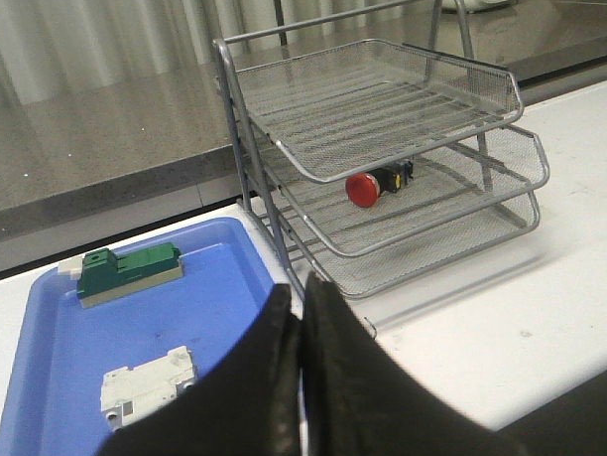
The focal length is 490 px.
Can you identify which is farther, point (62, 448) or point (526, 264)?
point (526, 264)

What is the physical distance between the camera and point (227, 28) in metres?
1.29

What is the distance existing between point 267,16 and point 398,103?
0.90 m

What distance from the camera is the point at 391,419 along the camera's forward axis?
6.6 centimetres

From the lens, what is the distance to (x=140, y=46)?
1.20m

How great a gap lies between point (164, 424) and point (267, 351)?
1.00 inches

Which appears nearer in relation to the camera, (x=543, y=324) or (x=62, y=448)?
(x=62, y=448)

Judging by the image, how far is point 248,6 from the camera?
129.8cm

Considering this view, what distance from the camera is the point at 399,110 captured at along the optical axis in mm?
556

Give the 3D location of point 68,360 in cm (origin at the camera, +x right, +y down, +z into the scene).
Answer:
(-24.1, 13.5, 51.3)

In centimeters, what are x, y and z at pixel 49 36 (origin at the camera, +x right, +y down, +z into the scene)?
(-58.7, -44.2, 111.7)

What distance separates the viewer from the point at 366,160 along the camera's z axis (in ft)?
1.50

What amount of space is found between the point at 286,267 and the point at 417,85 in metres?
0.29

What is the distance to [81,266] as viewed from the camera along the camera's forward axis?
22.44 inches

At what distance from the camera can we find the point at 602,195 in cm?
62.1

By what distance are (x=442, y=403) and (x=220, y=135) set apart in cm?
71.9

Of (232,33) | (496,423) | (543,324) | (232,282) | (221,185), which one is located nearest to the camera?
(496,423)

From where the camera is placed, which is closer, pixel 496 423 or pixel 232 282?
pixel 496 423

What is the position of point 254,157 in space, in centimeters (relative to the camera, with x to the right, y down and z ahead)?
(-5.3, -7.6, 52.0)

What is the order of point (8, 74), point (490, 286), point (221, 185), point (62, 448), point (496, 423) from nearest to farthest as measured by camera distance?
point (496, 423) → point (62, 448) → point (490, 286) → point (221, 185) → point (8, 74)

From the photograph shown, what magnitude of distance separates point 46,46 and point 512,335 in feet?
3.79

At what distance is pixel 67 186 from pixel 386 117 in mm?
440

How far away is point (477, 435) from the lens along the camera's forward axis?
0.209ft
